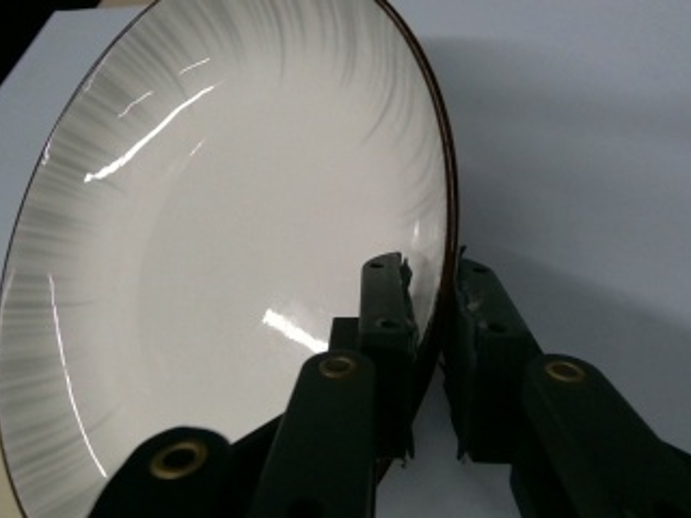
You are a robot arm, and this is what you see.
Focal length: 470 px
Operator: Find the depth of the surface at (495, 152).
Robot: 0.141 metres.
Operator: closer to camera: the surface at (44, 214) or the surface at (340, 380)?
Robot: The surface at (340, 380).
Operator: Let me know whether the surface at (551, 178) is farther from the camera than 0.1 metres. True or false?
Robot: True.
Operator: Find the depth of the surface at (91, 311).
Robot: 0.200 metres.
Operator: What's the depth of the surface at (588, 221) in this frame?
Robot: 0.118 metres.
